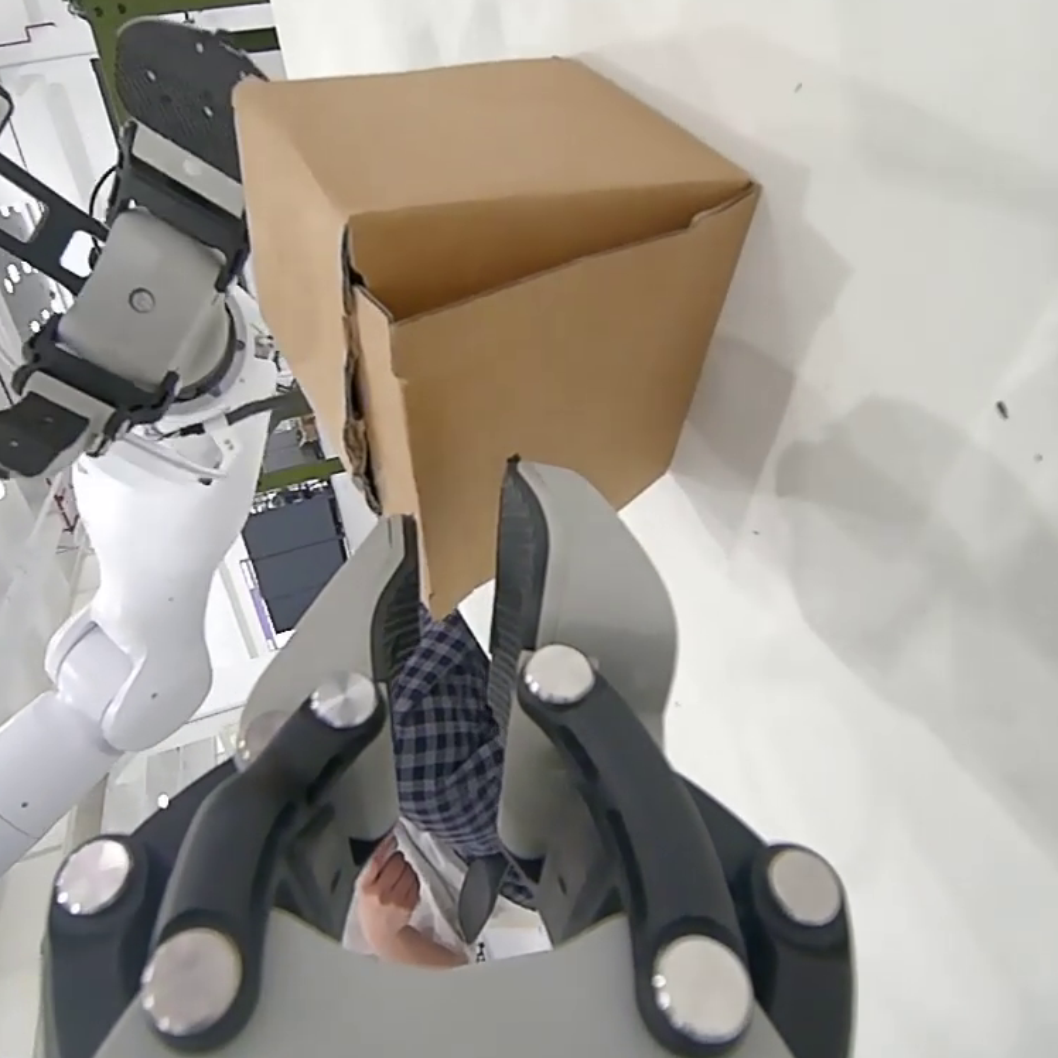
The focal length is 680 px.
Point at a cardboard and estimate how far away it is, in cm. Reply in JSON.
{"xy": [492, 263], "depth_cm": 10.9}
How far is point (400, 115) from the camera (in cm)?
12.2
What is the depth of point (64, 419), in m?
0.208
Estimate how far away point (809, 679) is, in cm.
14.5
